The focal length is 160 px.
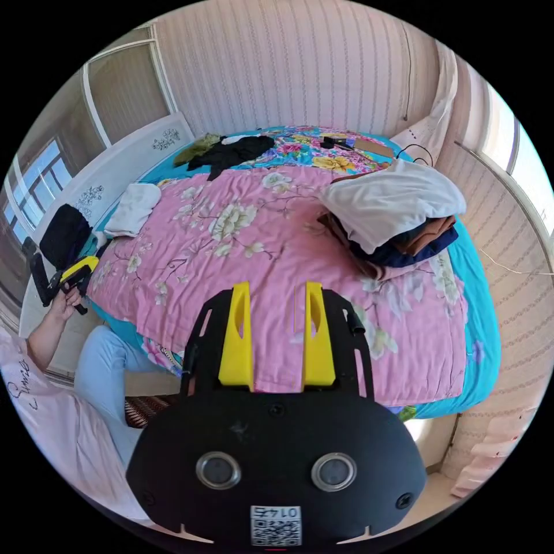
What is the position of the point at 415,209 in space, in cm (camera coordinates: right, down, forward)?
(27.8, -15.2, 23.8)

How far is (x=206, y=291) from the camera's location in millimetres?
411

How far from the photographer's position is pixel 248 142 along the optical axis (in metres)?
0.894

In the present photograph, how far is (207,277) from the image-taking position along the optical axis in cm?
43.5

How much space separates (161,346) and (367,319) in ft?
1.807

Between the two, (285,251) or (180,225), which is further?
(180,225)

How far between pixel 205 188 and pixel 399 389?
41.13 inches

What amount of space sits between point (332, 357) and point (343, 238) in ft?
1.426

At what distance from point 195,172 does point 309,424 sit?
1237 millimetres

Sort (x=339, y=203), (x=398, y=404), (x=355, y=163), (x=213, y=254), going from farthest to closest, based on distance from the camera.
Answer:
(x=355, y=163)
(x=213, y=254)
(x=339, y=203)
(x=398, y=404)

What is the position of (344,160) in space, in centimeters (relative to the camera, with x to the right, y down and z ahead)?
(38.6, -71.2, 73.3)

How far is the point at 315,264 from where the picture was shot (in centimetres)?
42.2

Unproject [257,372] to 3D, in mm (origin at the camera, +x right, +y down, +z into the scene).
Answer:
(-44, 186, 315)

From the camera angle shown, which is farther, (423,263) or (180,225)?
(180,225)

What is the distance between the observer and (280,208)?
543mm

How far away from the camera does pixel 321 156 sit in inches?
29.98

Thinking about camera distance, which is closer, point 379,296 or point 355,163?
point 379,296

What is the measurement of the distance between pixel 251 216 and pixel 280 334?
0.408 meters

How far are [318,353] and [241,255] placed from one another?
0.424 metres

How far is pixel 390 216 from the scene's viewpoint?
0.866ft

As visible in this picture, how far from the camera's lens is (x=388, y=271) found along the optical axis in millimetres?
326

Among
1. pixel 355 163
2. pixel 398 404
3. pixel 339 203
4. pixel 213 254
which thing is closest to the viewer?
pixel 398 404

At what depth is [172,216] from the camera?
0.629 m
